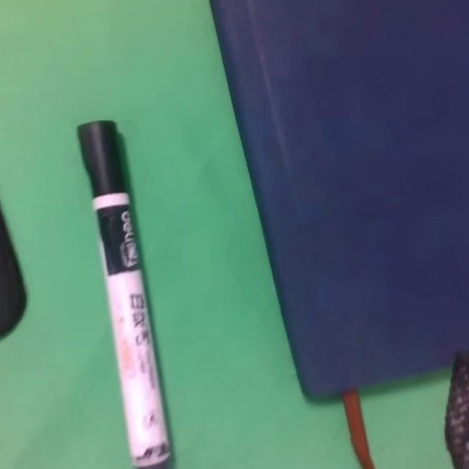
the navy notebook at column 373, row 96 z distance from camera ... 256 millimetres
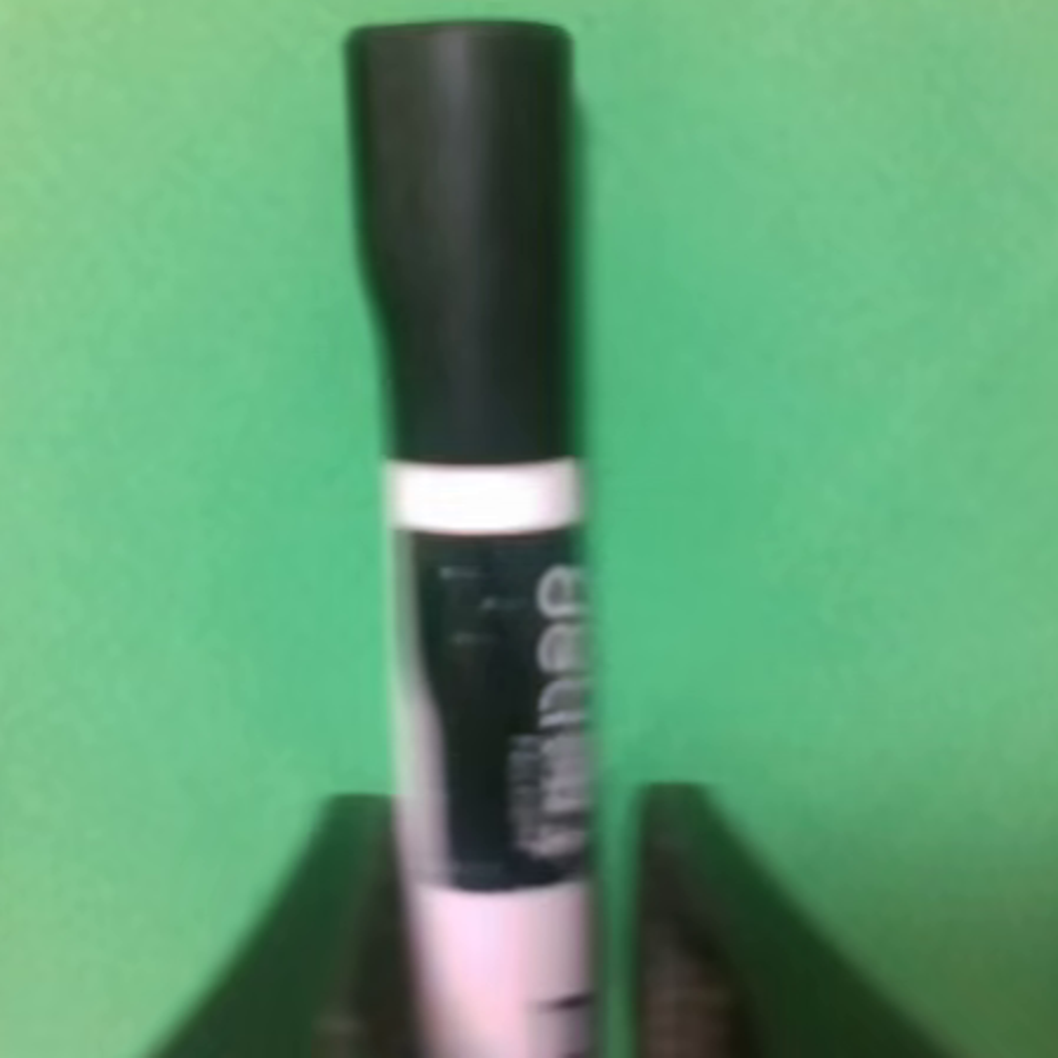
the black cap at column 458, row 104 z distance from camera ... 102 millimetres
